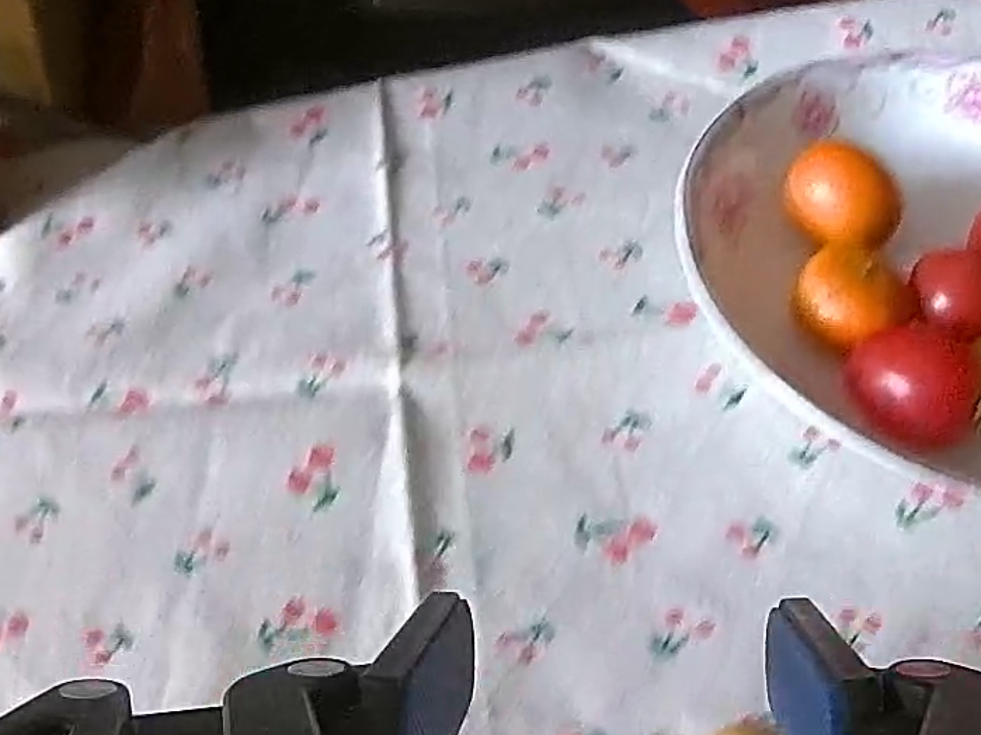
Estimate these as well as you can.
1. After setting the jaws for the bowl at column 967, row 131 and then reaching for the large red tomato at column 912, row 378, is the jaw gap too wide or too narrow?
too wide
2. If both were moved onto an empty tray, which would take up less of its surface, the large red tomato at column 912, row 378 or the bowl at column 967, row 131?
the large red tomato
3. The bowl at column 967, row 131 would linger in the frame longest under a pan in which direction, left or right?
right
